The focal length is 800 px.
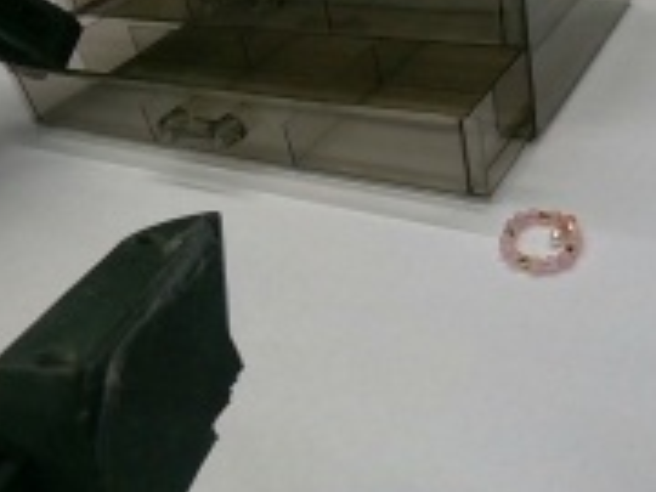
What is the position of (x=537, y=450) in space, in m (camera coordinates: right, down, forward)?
(0.049, 0.047, 0.180)

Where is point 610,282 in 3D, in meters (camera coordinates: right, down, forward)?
(0.080, 0.010, 0.216)

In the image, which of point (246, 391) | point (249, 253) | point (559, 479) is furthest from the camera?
point (249, 253)

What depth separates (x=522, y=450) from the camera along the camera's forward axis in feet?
0.594

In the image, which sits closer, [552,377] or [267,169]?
[552,377]

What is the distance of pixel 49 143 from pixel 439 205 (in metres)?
0.191

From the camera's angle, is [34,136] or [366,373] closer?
[366,373]

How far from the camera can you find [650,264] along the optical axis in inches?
8.60

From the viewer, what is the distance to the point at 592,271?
0.727ft

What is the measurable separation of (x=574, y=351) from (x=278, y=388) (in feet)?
0.256

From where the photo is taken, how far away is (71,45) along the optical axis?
35.7 cm

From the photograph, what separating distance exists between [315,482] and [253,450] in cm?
2.0

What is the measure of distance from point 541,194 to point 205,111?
0.437ft

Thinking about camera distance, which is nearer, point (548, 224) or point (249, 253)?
point (548, 224)

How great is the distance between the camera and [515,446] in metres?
0.182

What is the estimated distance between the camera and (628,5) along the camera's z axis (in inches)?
13.76

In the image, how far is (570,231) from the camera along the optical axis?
0.778 feet

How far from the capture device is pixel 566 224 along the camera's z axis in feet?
0.790

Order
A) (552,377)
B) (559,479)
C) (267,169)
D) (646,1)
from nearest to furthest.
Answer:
1. (559,479)
2. (552,377)
3. (267,169)
4. (646,1)

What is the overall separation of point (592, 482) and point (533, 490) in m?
0.013

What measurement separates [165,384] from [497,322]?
0.494 feet

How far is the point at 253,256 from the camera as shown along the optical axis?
0.266 m

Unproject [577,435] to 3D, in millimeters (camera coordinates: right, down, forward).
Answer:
(58, 44, 180)
